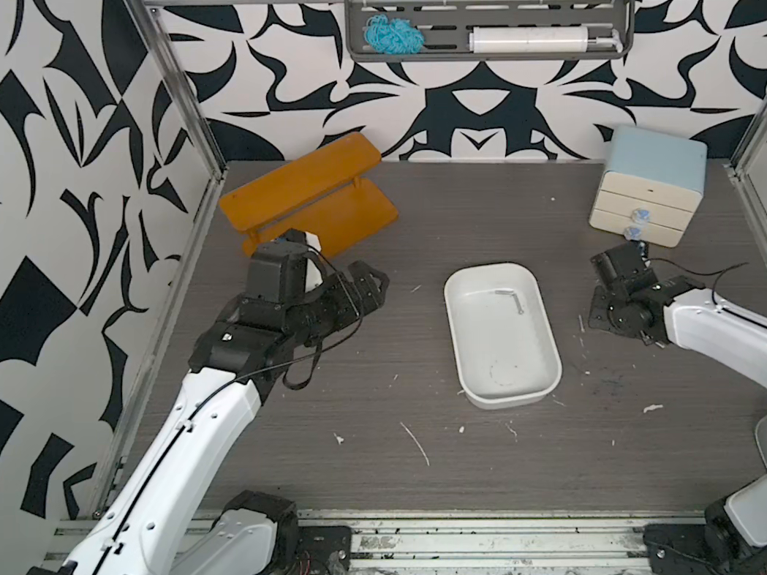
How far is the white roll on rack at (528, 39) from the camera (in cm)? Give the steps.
Edges: (469, 39), (588, 39)
Actual size ≈ 19.5 cm
Size in the image = 588 - 469 = 119 px
Focal length ≈ 550 px
Distance = focal length · actual size / size in the image = 550 · 19.5 / 119 = 90.1 cm
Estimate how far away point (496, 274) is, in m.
0.968
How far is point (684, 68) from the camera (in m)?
1.089
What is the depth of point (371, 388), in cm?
90.5
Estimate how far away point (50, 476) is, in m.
0.762
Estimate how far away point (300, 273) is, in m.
0.610
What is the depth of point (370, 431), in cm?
86.0
